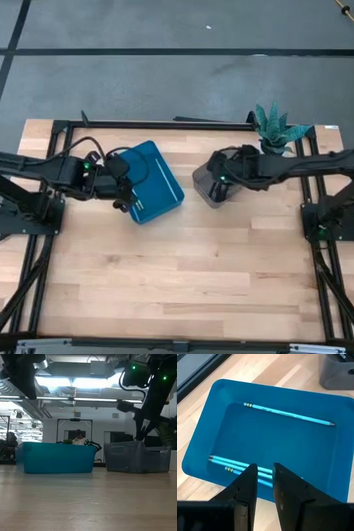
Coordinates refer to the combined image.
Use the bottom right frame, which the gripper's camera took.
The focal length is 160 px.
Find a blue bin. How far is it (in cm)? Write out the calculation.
Location: (346, 452)
Edge pixels: (194, 432), (353, 455)
Size in the image = sqrt((353 - 194)^2 + (455 - 432)^2) = 161 px
Real size: about 25.7 cm
Depth = focal length * real size / size in the image = 160 * 25.7 / 161 = 25.5 cm
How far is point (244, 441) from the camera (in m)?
0.330
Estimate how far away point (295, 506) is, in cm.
6.6
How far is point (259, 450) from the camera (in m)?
0.319
